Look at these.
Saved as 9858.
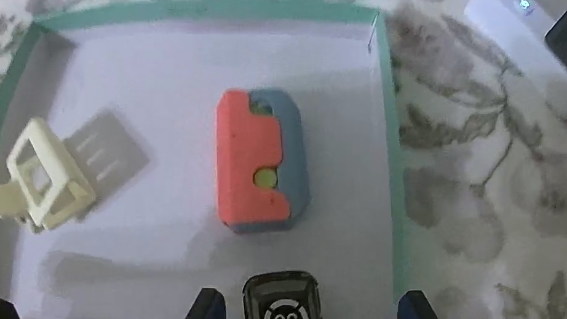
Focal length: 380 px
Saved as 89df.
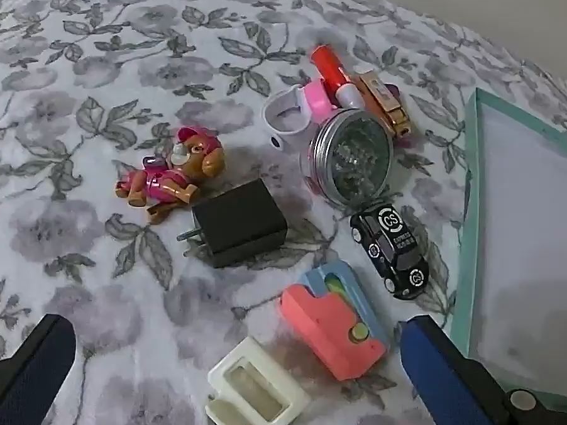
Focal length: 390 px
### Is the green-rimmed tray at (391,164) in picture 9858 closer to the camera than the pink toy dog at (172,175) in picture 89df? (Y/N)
Y

